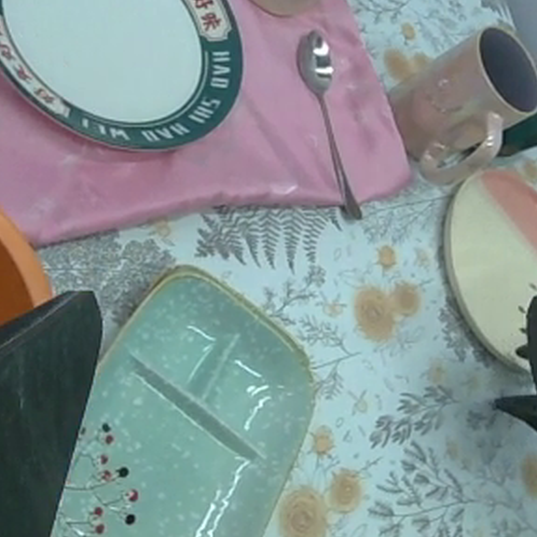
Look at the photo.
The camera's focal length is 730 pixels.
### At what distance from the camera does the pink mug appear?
60.0 cm

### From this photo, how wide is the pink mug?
9.4 cm

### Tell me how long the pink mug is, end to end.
13.5 cm

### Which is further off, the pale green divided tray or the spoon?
the spoon

